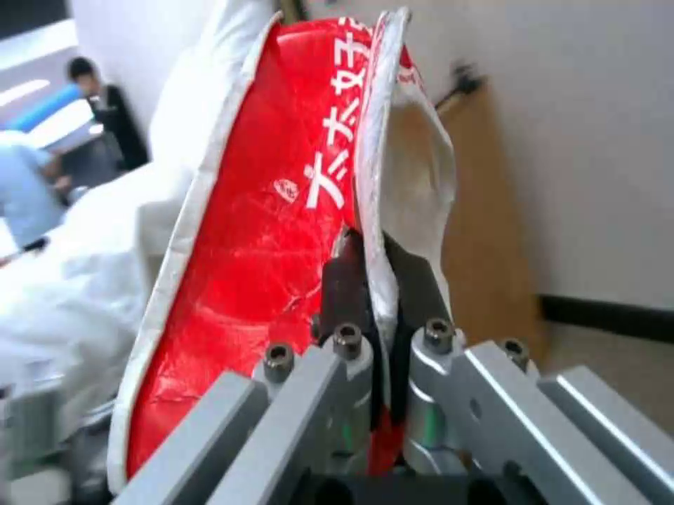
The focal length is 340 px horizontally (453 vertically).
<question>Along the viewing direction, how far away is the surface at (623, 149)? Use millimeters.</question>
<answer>525mm</answer>
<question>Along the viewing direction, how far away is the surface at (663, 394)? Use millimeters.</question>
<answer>529mm</answer>
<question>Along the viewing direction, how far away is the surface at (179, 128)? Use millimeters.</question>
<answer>912mm</answer>
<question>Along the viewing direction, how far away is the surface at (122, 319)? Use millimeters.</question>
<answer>609mm</answer>
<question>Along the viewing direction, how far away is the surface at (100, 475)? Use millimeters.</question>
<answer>251mm</answer>
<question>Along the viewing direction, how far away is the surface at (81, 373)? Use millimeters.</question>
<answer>609mm</answer>
